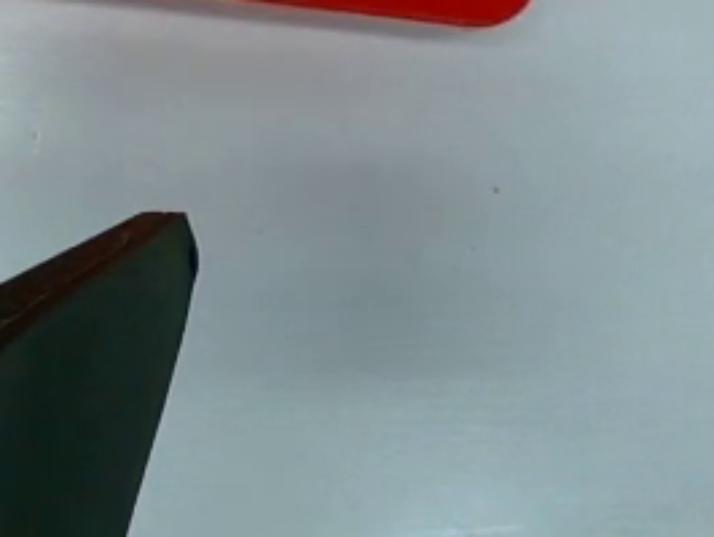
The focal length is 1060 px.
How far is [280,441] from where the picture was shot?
381 mm

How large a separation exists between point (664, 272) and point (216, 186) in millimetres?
179

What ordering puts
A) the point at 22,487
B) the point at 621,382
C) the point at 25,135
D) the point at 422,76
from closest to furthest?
the point at 22,487, the point at 25,135, the point at 422,76, the point at 621,382

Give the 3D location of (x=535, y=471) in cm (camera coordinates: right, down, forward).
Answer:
(6.9, 7.7, 41.0)

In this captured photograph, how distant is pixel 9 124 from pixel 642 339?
0.24 meters

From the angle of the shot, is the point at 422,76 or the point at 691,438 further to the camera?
the point at 691,438

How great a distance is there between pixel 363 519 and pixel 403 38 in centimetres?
17.2

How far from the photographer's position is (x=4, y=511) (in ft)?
0.35

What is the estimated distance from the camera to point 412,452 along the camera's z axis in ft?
1.30

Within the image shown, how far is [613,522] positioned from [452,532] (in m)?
0.07

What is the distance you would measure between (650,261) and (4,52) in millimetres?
246

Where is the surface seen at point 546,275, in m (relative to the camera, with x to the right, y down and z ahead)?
(0.072, 0.003, 0.401)

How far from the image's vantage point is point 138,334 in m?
0.14

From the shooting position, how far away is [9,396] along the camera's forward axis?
107 millimetres

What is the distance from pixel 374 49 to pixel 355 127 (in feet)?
0.09

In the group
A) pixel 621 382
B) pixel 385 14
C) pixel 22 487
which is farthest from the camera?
pixel 621 382

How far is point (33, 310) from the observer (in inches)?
4.42

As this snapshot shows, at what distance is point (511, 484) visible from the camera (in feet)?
1.34

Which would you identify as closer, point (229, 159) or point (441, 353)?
point (229, 159)

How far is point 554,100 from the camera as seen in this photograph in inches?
15.45

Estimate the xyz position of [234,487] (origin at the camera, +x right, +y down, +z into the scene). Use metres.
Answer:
(-0.040, 0.073, 0.379)

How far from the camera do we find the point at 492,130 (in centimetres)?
38.7

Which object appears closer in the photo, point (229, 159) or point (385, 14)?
point (385, 14)
